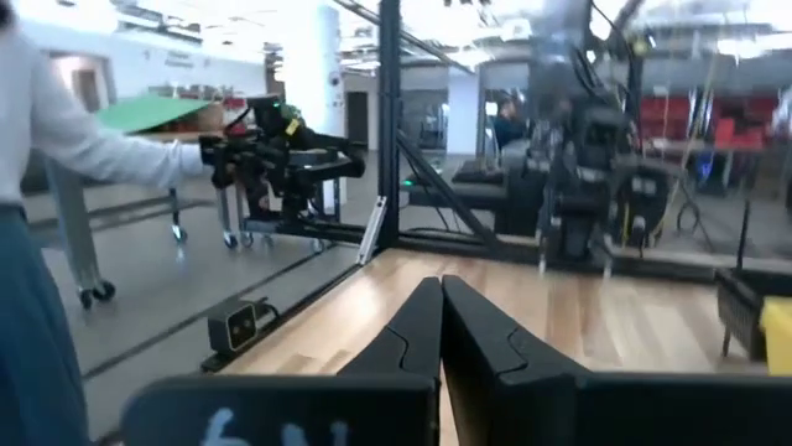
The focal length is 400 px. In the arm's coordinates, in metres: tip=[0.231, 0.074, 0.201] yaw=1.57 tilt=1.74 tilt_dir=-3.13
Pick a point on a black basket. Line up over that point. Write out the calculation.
Black basket: pixel (740, 307)
Spot straight below the gripper: below the picture
Error right in the picture: about 0.311 m
Error up in the picture: about 0.248 m
Picture right, in the arm's axes = (cos(yaw), sin(yaw)) = (cos(1.57), sin(1.57)) = (0.001, 1.000)
Picture up, in the arm's axes = (-sin(yaw), cos(yaw)) = (-1.000, 0.001)
Move = error right * picture right + error up * picture up = 0.311 * (0.001, 1.000) + 0.248 * (-1.000, 0.001) = (-0.248, 0.311) m
Goal = tip + move = (0.231, 0.074) + (-0.248, 0.311) = (-0.017, 0.385) m
Length of the move = sqrt((-0.248)^2 + 0.311^2) = 0.398 m
Lined up before moving (within 0.02 m)? 0.398 >= 0.02, so no
